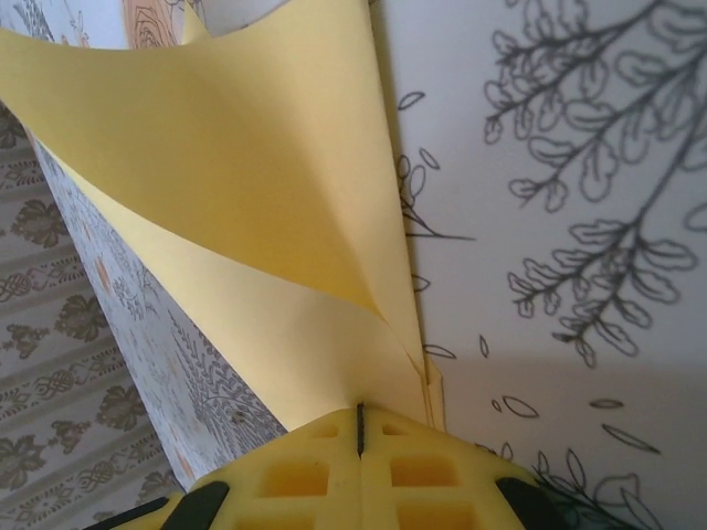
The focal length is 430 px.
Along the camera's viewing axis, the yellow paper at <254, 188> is 7.3 centimetres out.
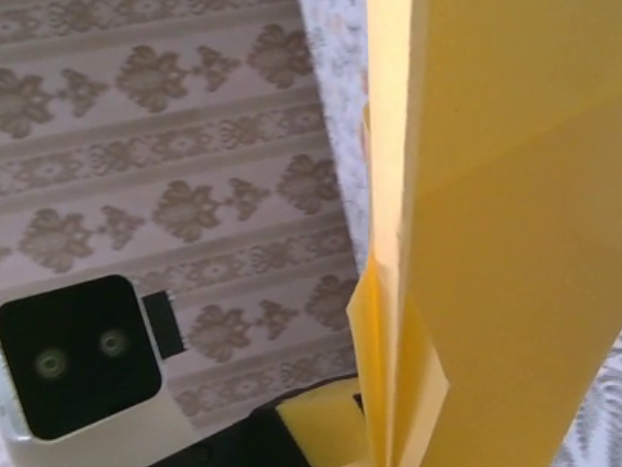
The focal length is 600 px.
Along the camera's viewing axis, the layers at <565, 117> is 7.6 centimetres out.
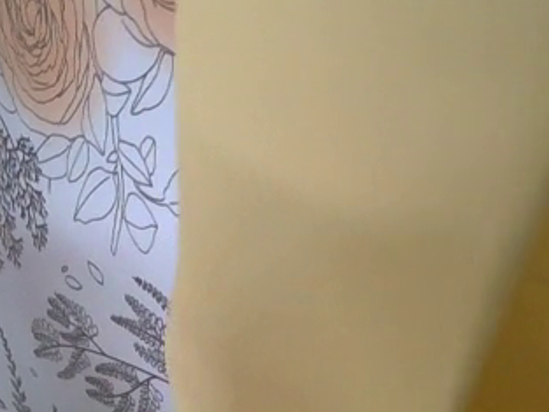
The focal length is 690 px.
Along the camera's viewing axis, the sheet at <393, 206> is 6.8 centimetres out.
